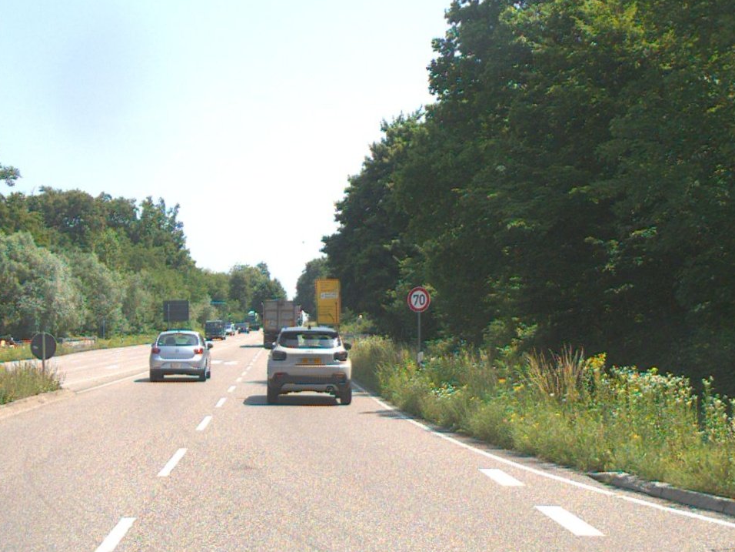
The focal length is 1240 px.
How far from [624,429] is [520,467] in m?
1.26

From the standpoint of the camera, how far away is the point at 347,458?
15.2 metres

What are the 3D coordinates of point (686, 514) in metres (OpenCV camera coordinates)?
(2.79, 1.99, 10.92)

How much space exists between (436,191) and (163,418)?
1741 cm

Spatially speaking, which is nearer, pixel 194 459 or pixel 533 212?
pixel 194 459

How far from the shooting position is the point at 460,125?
3942cm

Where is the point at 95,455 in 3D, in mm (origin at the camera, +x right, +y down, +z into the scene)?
(-3345, 2097, 15075)

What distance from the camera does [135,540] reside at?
8974 millimetres

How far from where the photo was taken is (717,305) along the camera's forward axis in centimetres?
2880

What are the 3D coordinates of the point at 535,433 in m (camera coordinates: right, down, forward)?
(2.12, 1.90, 15.71)

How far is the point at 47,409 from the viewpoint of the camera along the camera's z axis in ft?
76.4

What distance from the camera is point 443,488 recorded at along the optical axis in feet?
40.8

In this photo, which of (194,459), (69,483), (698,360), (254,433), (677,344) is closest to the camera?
(69,483)

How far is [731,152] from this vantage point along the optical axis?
23.2m

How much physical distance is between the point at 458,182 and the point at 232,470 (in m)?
24.3

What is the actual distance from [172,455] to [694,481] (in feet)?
21.6

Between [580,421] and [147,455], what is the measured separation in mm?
5462

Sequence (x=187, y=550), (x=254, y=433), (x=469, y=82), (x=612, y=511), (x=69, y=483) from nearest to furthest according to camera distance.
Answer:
(x=187, y=550) < (x=612, y=511) < (x=69, y=483) < (x=254, y=433) < (x=469, y=82)

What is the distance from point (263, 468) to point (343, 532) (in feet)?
14.7

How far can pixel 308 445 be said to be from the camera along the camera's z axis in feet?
55.0

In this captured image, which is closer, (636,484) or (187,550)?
(187,550)

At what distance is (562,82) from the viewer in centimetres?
3273

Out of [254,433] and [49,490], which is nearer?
[49,490]
